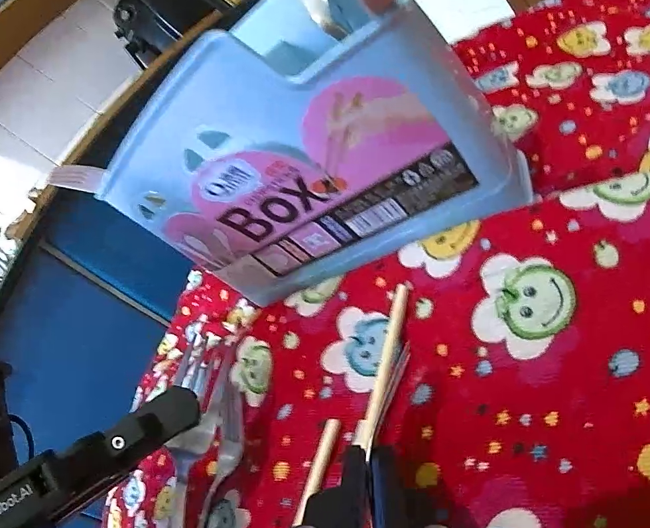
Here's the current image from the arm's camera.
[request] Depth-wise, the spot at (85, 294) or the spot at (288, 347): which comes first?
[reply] Comparing the spot at (85, 294) and the spot at (288, 347), the smaller distance from the camera belongs to the spot at (288, 347).
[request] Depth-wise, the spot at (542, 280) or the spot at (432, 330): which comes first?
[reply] Comparing the spot at (542, 280) and the spot at (432, 330), the smaller distance from the camera belongs to the spot at (542, 280).
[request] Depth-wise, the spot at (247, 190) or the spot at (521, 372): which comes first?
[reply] Comparing the spot at (247, 190) and the spot at (521, 372), the smaller distance from the camera belongs to the spot at (521, 372).
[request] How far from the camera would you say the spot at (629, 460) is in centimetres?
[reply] The spot at (629, 460) appears at a camera distance of 7.3 centimetres.
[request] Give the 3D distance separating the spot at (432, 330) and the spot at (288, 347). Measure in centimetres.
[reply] The Euclidean distance from the spot at (432, 330) to the spot at (288, 347) measures 8.0 centimetres.
